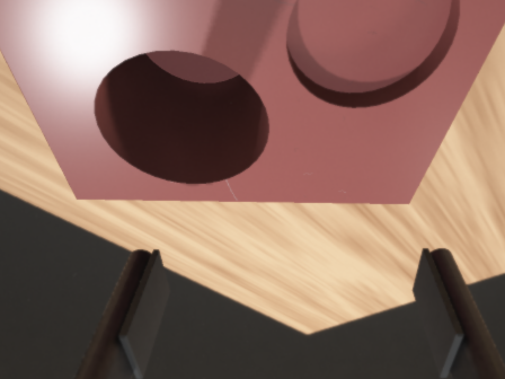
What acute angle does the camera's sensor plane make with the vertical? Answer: 41 degrees
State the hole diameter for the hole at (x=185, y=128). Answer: 5 centimetres
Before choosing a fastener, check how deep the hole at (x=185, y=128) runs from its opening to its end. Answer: 5 centimetres
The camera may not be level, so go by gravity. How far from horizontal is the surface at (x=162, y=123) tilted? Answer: 90 degrees
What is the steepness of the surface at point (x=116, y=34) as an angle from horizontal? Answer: 0 degrees
